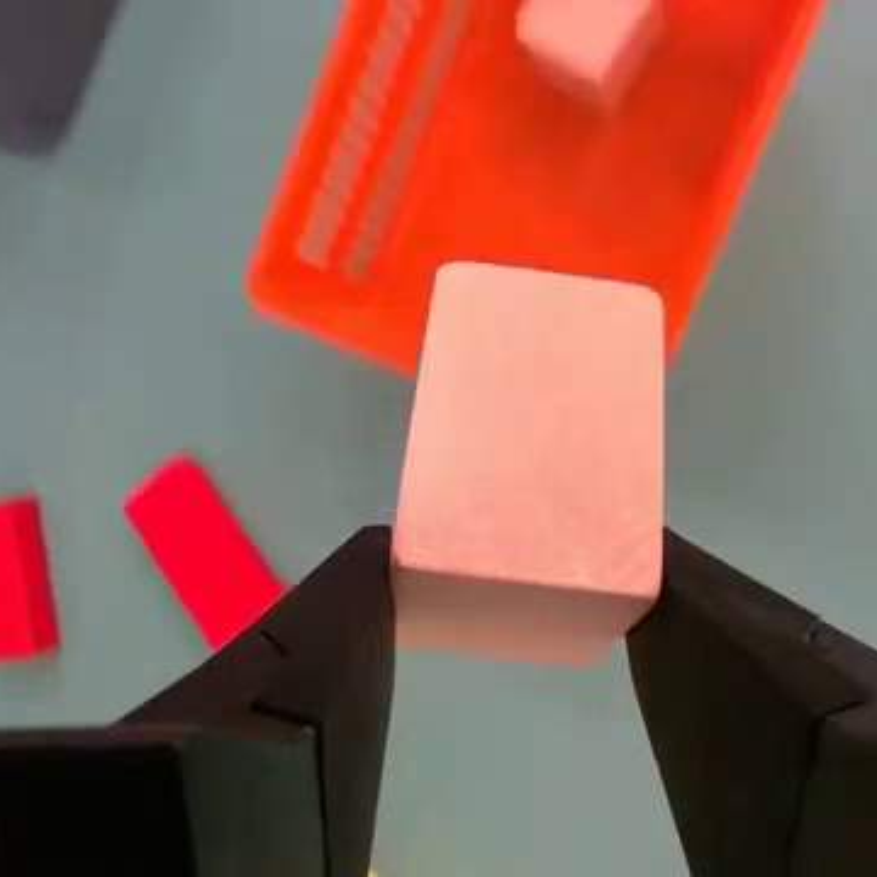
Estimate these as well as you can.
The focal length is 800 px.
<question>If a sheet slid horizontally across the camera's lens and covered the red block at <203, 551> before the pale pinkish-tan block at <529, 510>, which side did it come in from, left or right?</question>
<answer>left</answer>
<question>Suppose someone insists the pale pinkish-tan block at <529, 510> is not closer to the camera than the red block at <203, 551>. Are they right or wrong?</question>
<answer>wrong</answer>
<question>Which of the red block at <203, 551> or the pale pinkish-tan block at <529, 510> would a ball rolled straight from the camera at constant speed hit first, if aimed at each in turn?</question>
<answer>the pale pinkish-tan block</answer>
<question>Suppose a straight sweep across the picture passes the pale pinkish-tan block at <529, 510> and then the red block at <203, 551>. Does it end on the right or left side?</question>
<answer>left</answer>
